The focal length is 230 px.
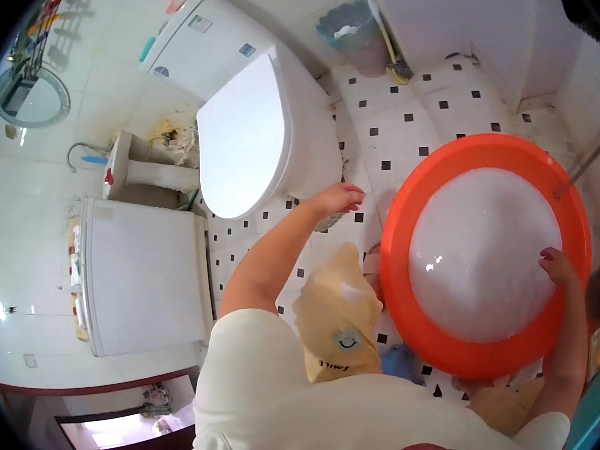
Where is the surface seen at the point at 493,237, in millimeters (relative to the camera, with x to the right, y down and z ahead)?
(561, 32, 494)

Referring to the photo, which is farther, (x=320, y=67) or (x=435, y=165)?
(x=320, y=67)

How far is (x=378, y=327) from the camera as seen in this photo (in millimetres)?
705

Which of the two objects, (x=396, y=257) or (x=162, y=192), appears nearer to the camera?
(x=396, y=257)

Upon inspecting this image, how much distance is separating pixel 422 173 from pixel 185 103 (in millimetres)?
1173

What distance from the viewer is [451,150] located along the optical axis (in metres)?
0.513

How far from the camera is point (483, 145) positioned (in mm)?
470

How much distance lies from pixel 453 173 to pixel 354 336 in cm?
54.2

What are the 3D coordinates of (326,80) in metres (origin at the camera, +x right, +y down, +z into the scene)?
(0.115, -0.692, 0.941)

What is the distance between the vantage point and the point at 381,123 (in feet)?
2.528

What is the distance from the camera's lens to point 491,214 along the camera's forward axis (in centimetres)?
50.1

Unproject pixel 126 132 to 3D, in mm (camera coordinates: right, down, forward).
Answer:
(-983, -520, 947)

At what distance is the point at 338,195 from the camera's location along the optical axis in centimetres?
43.4

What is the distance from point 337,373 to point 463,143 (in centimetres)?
65.4

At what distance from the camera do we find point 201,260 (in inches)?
49.45

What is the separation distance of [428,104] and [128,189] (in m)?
1.624

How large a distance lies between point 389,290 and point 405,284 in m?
0.077

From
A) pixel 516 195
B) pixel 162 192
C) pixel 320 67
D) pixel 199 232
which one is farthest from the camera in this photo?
pixel 162 192

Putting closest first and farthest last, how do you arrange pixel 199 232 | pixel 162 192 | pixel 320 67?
pixel 320 67, pixel 199 232, pixel 162 192

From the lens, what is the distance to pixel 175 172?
55.62 inches

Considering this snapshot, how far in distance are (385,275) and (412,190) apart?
0.249m

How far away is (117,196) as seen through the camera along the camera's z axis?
107.9cm

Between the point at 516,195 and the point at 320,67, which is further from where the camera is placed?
the point at 320,67
